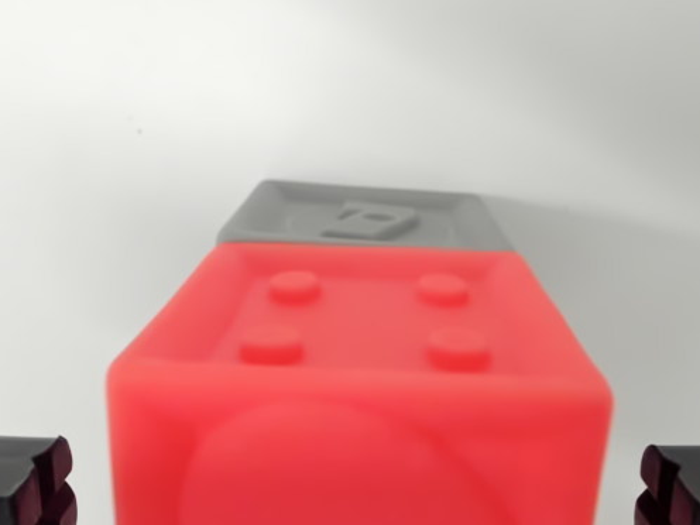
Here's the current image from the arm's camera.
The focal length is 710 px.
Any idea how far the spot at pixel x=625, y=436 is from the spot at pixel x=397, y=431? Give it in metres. approx 0.136m
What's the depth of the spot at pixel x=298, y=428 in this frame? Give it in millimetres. 78mm.
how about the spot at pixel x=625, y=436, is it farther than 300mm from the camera no
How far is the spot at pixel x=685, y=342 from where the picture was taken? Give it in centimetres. Roughly 18.3cm.
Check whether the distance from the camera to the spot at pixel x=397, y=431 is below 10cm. yes
